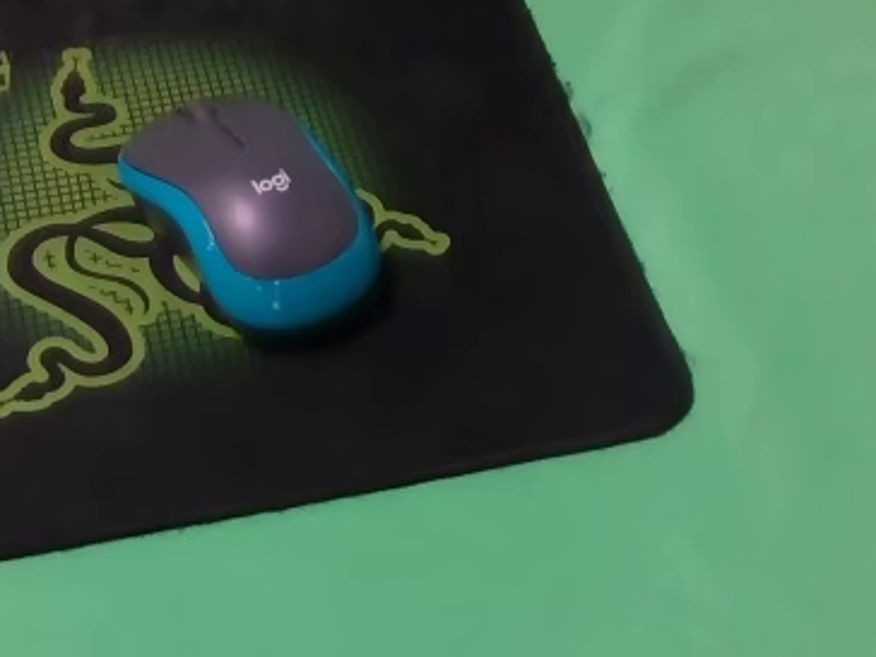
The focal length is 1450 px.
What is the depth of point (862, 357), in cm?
43.7
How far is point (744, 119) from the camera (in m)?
0.488
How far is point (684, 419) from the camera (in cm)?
42.4
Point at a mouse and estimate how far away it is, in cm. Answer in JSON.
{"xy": [268, 212], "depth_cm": 41.6}
